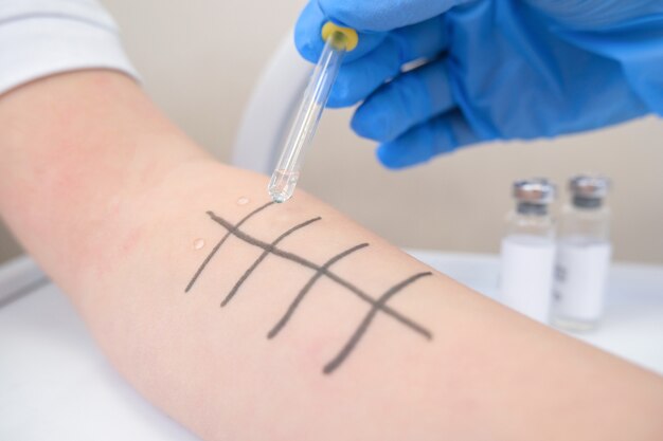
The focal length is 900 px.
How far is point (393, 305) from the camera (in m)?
0.217
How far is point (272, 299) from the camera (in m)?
0.226
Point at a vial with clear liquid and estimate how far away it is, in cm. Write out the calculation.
Location: (583, 255)
Edges: (575, 330), (590, 176)
Size in the image = sqrt((590 - 575)^2 + (330 - 176)^2) = 155 px
True size ≈ 5.6 cm
Depth = focal length * true size / size in the image = 900 * 5.6 / 155 = 32.5 cm
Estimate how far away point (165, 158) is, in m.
0.273
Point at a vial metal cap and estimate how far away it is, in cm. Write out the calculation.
Location: (589, 186)
Edges: (569, 185), (609, 187)
Size in the image = sqrt((609 - 569)^2 + (187 - 185)^2) = 40 px
True size ≈ 1.5 cm
Depth = focal length * true size / size in the image = 900 * 1.5 / 40 = 33.8 cm
